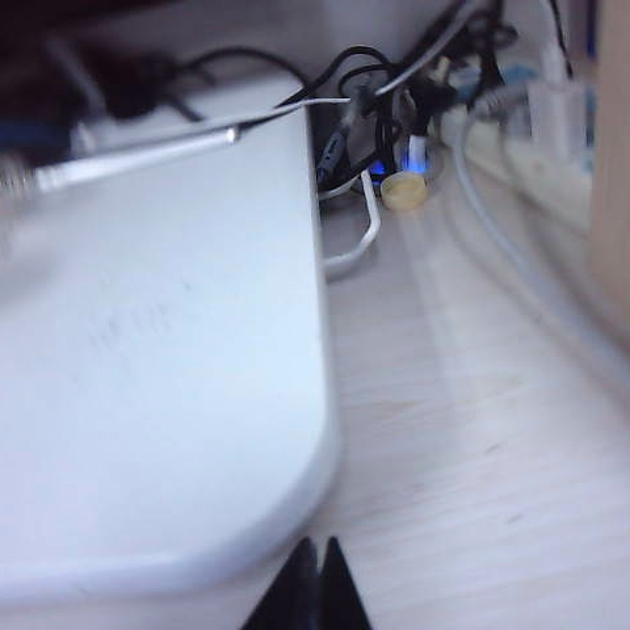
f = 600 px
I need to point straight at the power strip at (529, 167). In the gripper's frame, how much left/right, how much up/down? right: 9.8 cm / down: 3.7 cm
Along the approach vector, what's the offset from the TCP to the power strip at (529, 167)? about 31.0 cm
